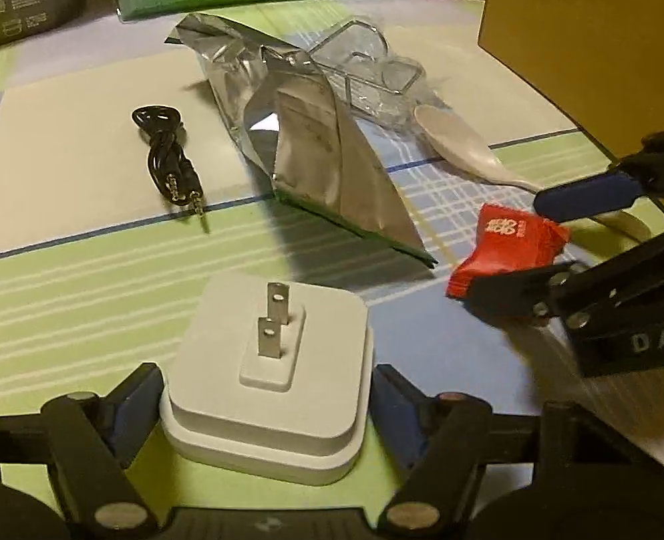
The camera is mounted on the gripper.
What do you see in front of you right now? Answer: I see a white plug adapter with two metal prongs between gripper fingers on a table with a patterned cloth, along with a coiled black cable, a silvery foil bag, clear plastic packaging, a pale spoon, a small red packet, part of a brown box and another gripper at the right.
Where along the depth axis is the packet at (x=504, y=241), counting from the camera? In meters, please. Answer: 0.193 m
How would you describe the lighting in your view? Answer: The lighting is warm and slightly dim, with soft shadows on the table.
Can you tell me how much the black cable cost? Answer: No, I can't tell its price from a photo.
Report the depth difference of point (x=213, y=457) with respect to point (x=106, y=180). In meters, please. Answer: -0.094 m
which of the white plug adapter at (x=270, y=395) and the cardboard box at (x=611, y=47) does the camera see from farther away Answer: the cardboard box
